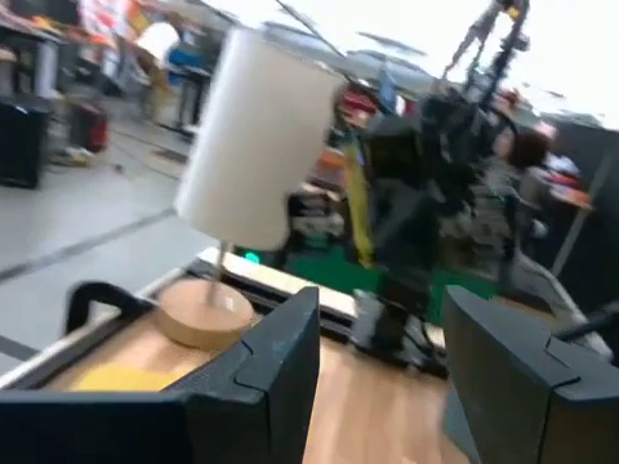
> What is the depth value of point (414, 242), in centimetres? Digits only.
29.6
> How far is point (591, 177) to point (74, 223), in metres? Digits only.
4.281
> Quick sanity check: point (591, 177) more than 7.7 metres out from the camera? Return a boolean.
False
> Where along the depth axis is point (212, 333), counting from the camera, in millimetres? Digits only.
603
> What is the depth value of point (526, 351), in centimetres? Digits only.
6.7
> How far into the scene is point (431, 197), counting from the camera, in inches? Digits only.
11.9
